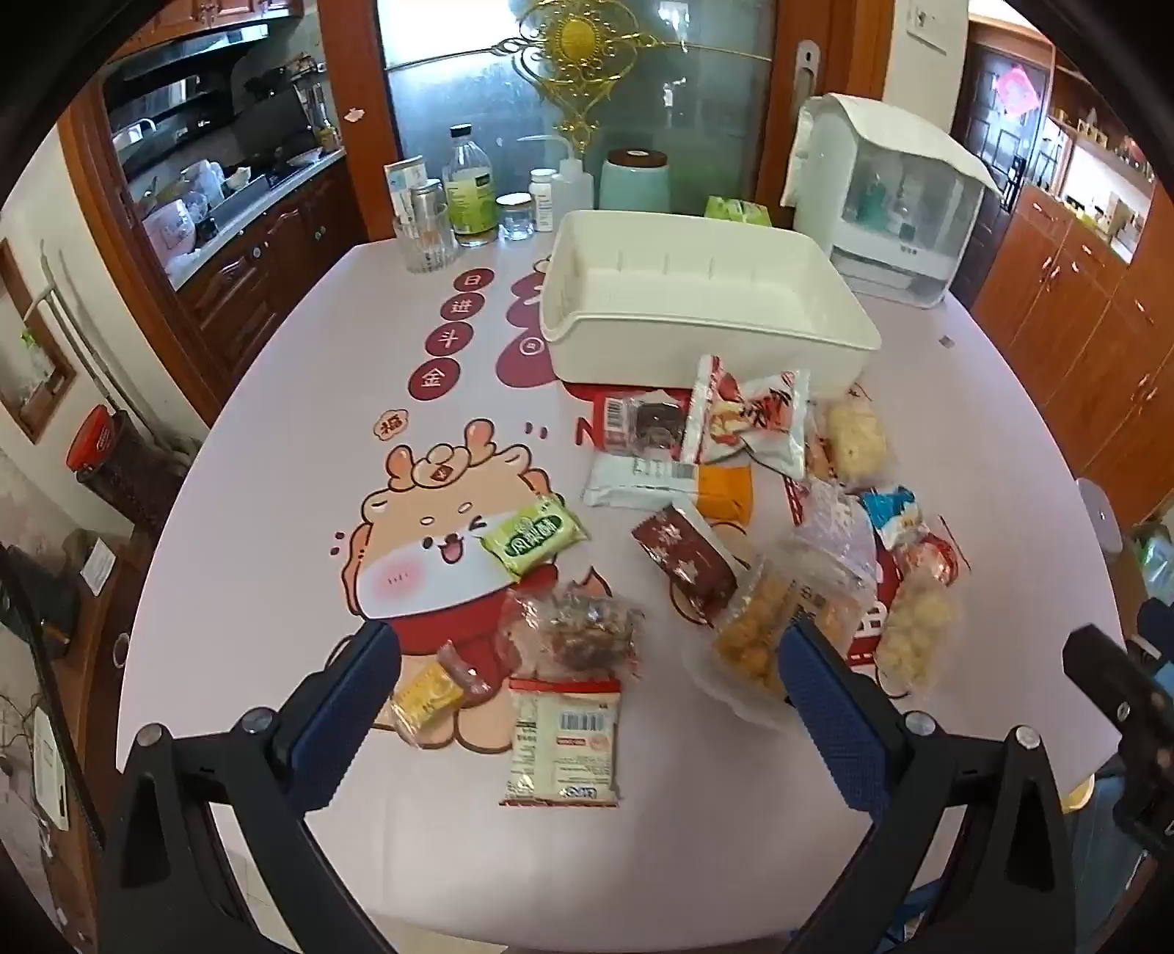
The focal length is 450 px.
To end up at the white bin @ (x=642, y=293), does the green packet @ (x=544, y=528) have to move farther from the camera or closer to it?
farther
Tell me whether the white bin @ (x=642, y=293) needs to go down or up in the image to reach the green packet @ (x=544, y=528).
down
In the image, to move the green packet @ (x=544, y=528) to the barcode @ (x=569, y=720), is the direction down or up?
down
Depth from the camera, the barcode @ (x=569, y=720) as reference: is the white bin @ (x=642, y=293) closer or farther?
farther
